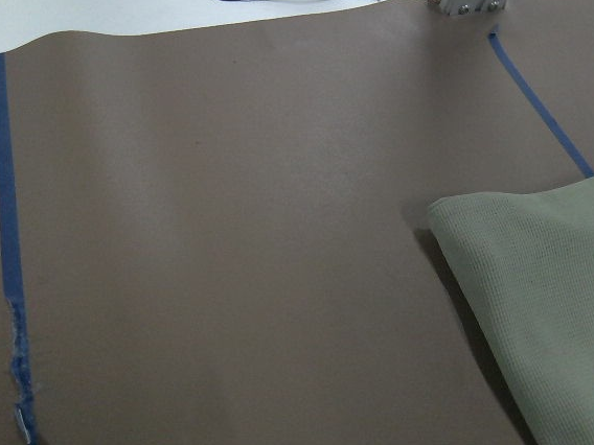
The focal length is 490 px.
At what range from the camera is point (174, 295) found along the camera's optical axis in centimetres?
28.3

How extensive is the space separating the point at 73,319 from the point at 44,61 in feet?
0.677

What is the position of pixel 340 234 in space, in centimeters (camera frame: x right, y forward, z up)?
(2.8, 31.5, -0.8)

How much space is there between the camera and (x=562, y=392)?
27.3 cm

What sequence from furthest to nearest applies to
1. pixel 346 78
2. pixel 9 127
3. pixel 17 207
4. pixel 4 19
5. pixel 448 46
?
pixel 4 19 → pixel 448 46 → pixel 346 78 → pixel 9 127 → pixel 17 207

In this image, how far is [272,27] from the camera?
16.14 inches

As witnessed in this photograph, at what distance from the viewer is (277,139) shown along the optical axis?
0.349 metres

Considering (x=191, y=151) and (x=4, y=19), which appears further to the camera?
(x=4, y=19)

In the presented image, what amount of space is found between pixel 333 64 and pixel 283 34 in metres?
0.050

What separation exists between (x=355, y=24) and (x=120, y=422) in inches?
13.95

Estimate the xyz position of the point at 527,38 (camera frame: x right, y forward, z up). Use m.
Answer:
(0.212, 0.441, 0.170)

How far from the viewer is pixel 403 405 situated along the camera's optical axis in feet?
0.865

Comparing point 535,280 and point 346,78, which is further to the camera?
point 346,78

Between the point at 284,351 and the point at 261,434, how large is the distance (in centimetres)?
4.4

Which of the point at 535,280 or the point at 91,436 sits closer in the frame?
the point at 91,436

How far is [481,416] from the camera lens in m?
0.265

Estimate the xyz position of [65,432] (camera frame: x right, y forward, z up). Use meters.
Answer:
(-0.114, 0.242, -0.103)

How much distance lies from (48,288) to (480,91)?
13.68 inches

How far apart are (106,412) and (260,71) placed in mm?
262

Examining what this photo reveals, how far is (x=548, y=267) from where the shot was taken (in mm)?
315

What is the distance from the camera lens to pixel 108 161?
0.324 meters

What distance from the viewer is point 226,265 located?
0.295 meters

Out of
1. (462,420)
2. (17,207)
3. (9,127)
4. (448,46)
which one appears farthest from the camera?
(448,46)
